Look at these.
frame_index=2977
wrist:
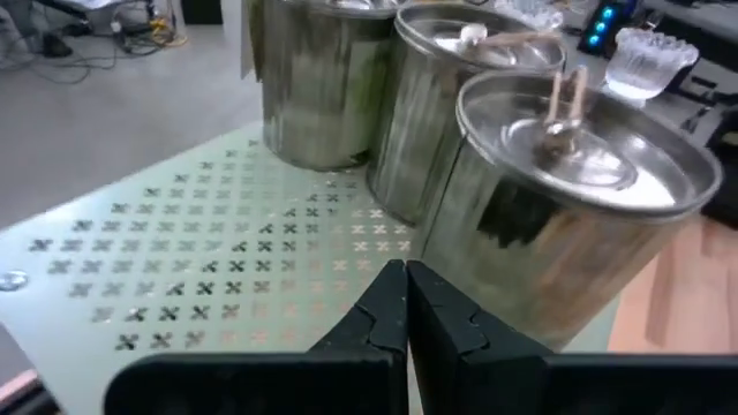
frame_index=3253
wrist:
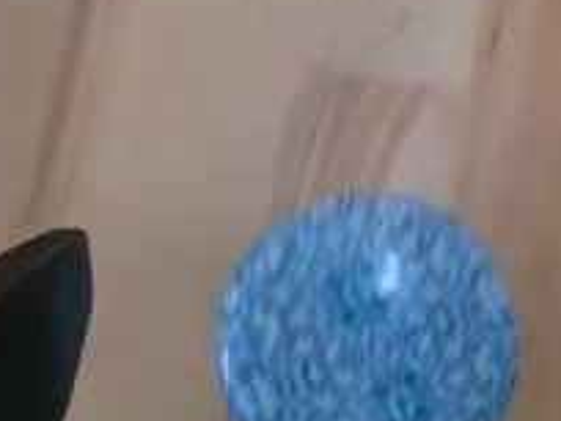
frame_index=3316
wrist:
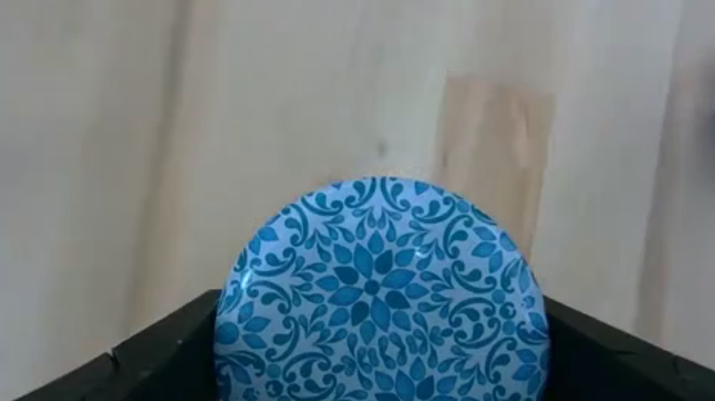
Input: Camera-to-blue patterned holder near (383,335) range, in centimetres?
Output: 9.0 cm
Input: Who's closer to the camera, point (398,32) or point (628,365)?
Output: point (628,365)
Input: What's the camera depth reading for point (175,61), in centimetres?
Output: 19.2 cm
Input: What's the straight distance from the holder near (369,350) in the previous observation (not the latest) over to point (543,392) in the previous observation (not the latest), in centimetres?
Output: 6.8 cm
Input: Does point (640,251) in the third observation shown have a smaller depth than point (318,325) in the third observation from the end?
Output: no
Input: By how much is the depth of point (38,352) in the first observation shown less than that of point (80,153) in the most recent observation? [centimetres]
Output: 5.7 cm
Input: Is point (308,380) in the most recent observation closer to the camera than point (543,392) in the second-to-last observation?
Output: yes
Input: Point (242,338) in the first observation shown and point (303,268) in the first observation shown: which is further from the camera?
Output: point (303,268) in the first observation shown
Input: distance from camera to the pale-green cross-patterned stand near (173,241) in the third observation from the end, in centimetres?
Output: 16.9 cm
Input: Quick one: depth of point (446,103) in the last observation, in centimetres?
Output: 20.4 cm
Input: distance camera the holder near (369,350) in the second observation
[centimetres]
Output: 18.5 cm
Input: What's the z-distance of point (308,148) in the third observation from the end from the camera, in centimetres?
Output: 21.0 cm
